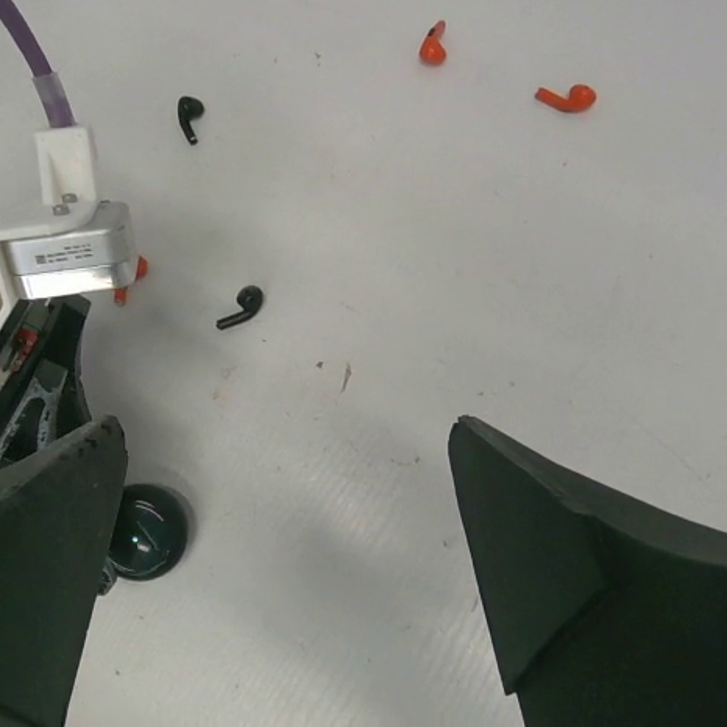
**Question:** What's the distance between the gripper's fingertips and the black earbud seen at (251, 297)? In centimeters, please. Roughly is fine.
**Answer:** 20 cm

